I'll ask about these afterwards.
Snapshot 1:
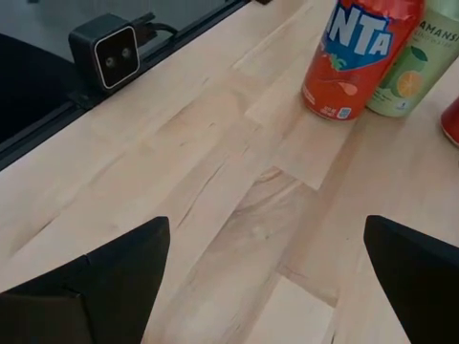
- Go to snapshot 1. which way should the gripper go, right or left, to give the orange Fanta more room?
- Left
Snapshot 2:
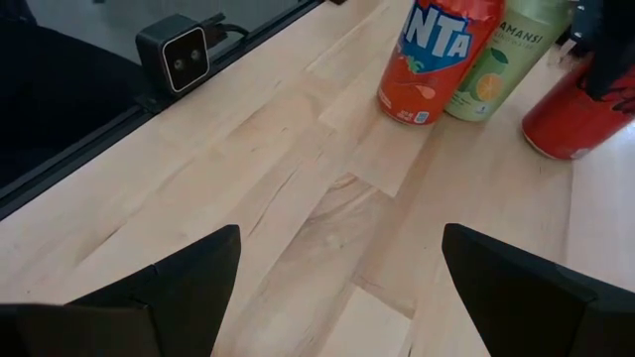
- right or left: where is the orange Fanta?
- Right
